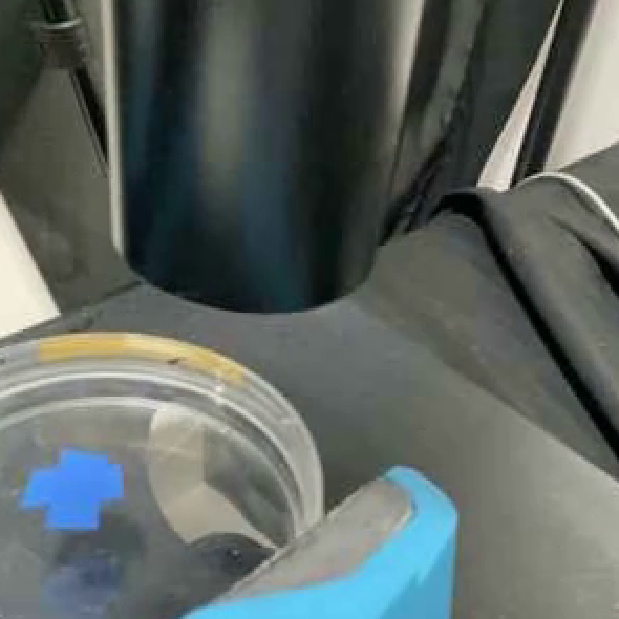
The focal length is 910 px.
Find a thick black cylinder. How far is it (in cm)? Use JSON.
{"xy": [261, 17], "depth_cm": 12.1}
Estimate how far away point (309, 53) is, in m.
0.12
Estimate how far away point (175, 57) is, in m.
0.13
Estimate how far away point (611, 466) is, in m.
0.55
